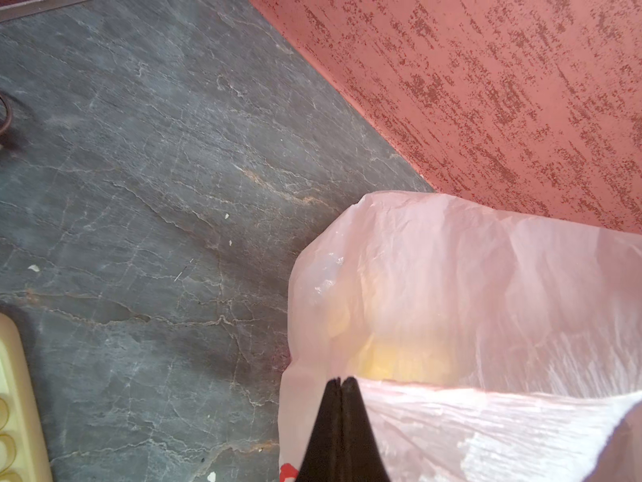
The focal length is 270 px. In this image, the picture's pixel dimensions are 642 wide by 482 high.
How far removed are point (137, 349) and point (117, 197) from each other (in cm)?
12.4

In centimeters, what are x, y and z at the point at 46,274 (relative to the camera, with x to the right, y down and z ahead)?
(-19.4, 2.2, 20.7)

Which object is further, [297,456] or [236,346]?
[236,346]

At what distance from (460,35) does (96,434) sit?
2.043ft

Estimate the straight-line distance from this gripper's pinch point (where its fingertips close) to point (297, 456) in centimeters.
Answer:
11.2

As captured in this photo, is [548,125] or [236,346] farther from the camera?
[548,125]

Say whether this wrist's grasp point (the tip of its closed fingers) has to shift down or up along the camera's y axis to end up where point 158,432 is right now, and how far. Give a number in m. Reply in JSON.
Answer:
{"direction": "down", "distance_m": 0.079}

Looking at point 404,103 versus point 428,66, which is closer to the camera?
point 428,66

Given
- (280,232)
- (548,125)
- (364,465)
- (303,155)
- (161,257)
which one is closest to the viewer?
(364,465)

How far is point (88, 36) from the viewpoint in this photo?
0.29 metres

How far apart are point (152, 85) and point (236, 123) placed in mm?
92

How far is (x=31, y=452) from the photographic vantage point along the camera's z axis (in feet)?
0.53

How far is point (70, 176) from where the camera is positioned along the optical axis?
0.24 m

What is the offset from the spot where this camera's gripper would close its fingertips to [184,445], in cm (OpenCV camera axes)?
(-10.7, 9.2, 11.6)

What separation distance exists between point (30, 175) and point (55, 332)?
0.381ft

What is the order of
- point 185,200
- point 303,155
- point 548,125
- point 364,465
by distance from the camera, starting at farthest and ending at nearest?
point 548,125, point 303,155, point 185,200, point 364,465

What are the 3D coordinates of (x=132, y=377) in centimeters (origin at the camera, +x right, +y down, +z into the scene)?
(-13.7, 9.3, 21.0)

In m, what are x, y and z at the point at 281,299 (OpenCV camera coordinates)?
(-0.041, 0.059, 0.297)

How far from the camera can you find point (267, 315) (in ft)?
0.93

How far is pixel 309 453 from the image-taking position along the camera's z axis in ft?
0.21

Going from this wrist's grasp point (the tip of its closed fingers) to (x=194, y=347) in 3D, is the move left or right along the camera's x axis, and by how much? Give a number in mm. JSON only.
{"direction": "left", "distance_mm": 112}

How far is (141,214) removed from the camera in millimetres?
256

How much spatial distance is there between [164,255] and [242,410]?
144 mm

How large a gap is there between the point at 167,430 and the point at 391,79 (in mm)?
574

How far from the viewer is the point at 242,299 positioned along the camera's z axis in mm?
275

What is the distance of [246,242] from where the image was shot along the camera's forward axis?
0.30 meters

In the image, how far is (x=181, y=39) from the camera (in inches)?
14.27
